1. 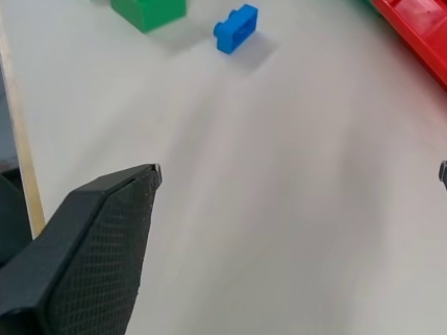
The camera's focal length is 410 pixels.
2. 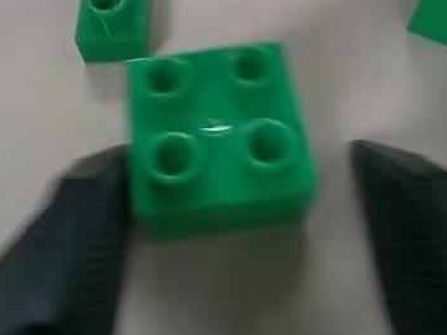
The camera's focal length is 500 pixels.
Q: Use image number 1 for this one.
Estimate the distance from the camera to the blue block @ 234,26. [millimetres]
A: approximately 232 millimetres
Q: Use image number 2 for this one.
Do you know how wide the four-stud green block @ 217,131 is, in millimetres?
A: approximately 31 millimetres
